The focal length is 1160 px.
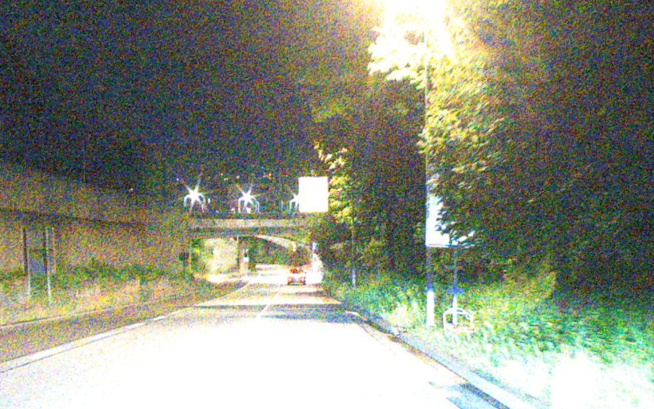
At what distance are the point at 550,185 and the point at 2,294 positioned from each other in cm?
2404

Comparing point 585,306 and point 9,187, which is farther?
point 9,187

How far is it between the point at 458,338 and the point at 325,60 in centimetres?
1899

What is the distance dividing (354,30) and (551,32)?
23783 millimetres

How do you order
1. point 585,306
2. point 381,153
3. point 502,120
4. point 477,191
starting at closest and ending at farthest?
point 477,191
point 502,120
point 585,306
point 381,153

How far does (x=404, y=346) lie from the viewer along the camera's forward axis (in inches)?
963

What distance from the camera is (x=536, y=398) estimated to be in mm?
12722

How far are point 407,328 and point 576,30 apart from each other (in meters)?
14.1

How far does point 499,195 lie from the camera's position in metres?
16.7

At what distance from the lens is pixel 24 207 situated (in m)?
51.6

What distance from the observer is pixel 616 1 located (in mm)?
14348

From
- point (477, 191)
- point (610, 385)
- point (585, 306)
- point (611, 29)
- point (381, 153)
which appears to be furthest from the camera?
point (381, 153)

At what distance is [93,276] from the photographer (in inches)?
2176

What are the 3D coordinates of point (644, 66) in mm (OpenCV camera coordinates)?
(4079, -1679, 15053)

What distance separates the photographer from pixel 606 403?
10232 mm

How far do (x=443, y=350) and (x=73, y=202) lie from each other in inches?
1779

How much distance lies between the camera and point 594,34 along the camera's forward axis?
608 inches

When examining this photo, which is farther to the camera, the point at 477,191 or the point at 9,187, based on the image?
the point at 9,187

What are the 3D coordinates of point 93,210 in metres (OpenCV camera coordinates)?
(-13.86, 0.38, 69.09)

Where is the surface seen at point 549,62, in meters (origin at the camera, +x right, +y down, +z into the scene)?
(3.54, -2.15, 18.70)

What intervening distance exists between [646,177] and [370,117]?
28876 mm

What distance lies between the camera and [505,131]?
17396 mm
